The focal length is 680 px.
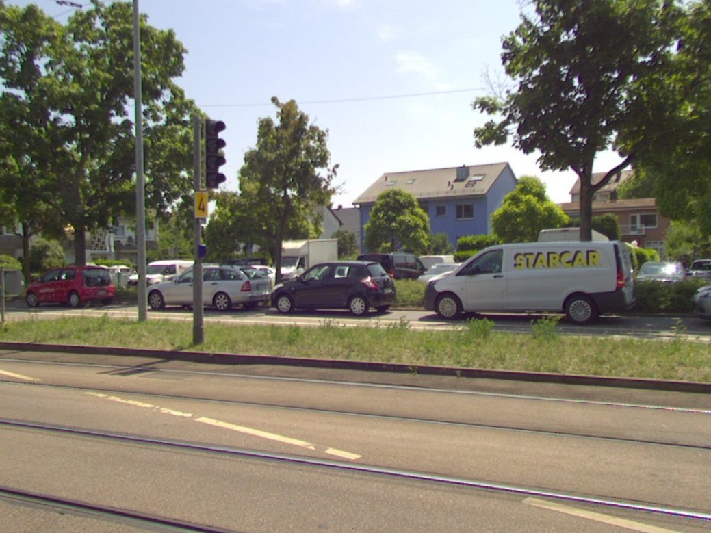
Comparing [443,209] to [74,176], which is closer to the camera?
[74,176]

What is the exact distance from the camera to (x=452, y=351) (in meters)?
9.55

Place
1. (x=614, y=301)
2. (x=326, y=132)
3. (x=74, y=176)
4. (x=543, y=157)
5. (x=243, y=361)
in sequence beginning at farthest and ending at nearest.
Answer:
(x=74, y=176), (x=326, y=132), (x=543, y=157), (x=614, y=301), (x=243, y=361)

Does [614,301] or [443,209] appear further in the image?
[443,209]

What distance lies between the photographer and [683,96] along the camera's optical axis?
17.1 meters

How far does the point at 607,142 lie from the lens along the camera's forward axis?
19480 millimetres

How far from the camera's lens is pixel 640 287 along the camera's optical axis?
18393 mm

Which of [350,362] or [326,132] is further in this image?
[326,132]

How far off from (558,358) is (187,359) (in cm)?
531

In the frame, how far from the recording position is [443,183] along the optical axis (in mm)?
62261

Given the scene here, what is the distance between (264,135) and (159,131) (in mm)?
7153

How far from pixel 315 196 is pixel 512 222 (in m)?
23.0

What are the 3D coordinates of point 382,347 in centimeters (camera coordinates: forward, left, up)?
(1014, -39, -116)

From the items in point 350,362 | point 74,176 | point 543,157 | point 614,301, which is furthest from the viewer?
point 74,176

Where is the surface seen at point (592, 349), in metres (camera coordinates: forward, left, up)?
(9.43, -3.17, -1.09)

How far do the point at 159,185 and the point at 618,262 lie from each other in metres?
21.6

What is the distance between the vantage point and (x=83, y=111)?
24057 millimetres

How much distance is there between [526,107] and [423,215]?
3169cm

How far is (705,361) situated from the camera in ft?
27.5

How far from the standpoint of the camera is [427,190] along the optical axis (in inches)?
2440

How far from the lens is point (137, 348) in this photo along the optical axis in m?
10.8

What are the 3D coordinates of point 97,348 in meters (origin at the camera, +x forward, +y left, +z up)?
(10.95, 4.22, -1.30)

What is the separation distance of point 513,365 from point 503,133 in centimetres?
1142
